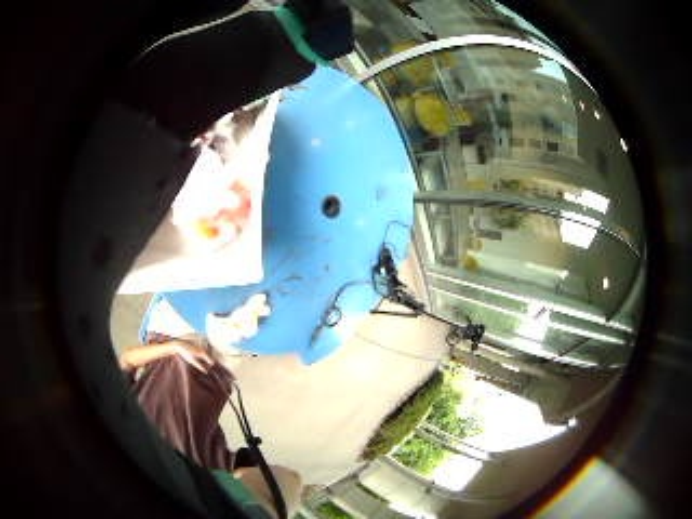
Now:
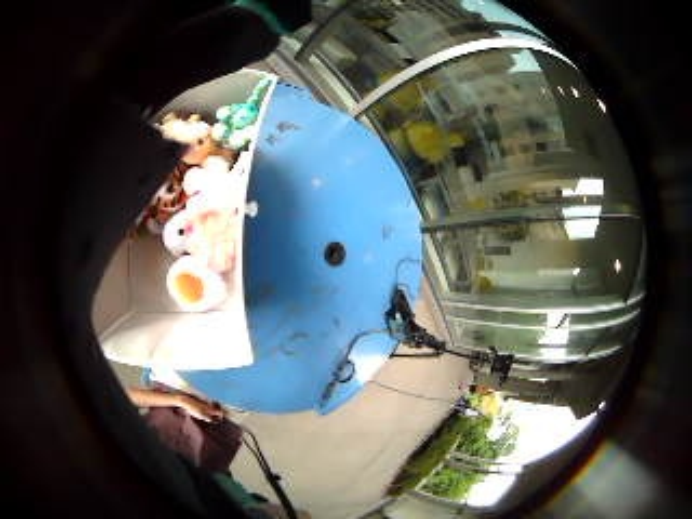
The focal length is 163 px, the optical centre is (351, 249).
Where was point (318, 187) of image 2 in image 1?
[321, 144]
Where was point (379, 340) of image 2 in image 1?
[364, 291]
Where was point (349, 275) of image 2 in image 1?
[342, 228]
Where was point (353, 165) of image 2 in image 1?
[356, 127]
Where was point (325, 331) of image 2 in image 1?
[317, 276]
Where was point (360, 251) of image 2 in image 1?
[354, 208]
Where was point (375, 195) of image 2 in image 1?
[374, 158]
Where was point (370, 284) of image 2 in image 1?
[361, 239]
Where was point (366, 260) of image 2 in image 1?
[359, 217]
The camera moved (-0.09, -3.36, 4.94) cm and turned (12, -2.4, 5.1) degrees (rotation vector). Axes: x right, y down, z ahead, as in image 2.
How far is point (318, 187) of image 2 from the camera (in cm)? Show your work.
In image 1: (321, 144)
Lens distortion: too large to triangulate
Estimated depth: about 41.8 cm
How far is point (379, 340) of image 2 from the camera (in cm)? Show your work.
In image 1: (364, 291)
Lens distortion: too large to triangulate
Estimated depth: about 54.7 cm
